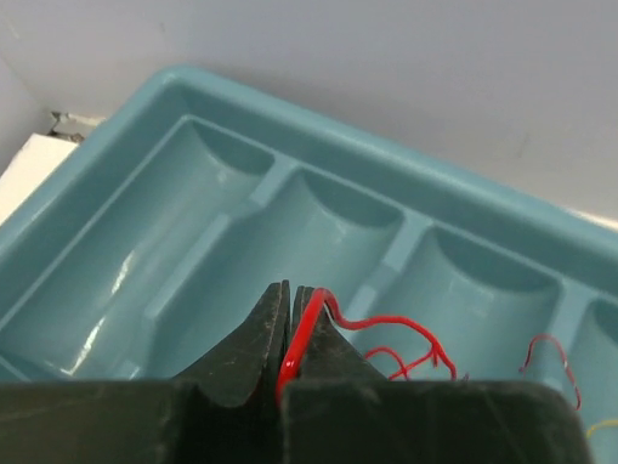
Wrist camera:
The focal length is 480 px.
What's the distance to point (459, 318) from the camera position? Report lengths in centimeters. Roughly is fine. about 36 cm
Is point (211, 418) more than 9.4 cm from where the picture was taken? no
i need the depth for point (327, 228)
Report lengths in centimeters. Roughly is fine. about 41 cm
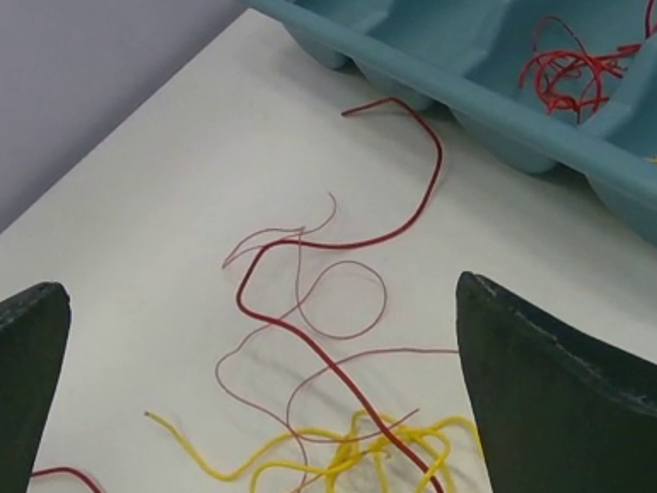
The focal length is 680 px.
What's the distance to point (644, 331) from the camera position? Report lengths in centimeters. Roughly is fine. about 38 cm
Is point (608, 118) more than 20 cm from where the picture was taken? yes
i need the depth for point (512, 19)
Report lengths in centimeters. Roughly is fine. about 49 cm
